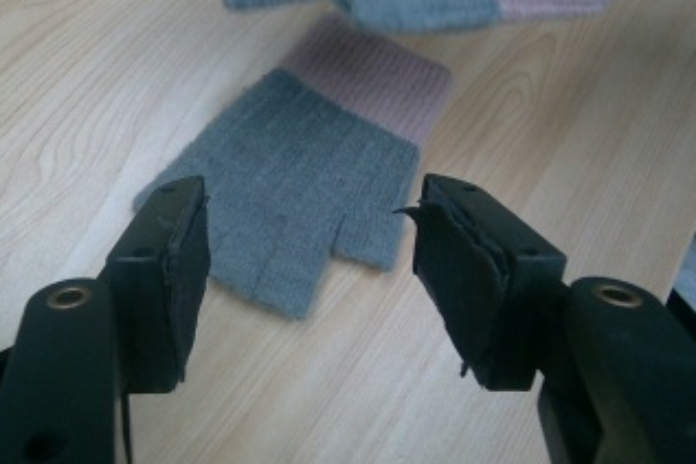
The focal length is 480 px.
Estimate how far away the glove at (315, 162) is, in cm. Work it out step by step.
True size ≈ 10.3 cm
Edge pixels: (246, 93), (395, 242)
Size in pixels = √((395 - 246)² + (242 - 93)²) = 211 px
Depth = focal length · true size / size in pixels = 480 · 10.3 / 211 = 23.4 cm
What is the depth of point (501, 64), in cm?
27.5
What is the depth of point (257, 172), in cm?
22.4
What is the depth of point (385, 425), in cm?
20.0
